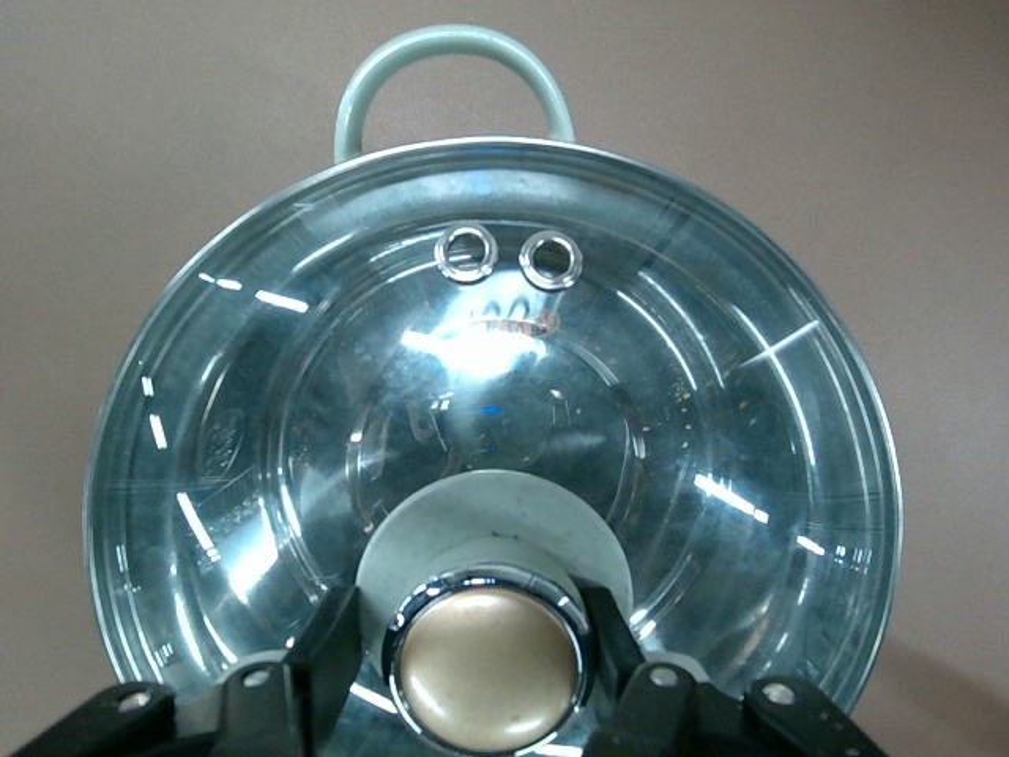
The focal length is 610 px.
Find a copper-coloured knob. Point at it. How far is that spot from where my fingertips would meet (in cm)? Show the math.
Where the fingertips would meet: pixel (471, 616), depth ≈ 16.4 cm
Copper-coloured knob: pixel (481, 677), depth ≈ 12.5 cm
Ahead = object depth − fingertip depth = 12.5 − 16.4 = -3.9 cm
Right of the fingertips ≈ 0.5 cm
Down from the fingertips ≈ -0.2 cm
Straight-line distance = √(ahead² + right² + down²) = √((-3.9)² + 0.5² + (-0.2)²) = 3.9 cm
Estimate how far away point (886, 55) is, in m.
0.298
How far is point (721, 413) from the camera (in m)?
0.187
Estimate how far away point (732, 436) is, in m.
0.187
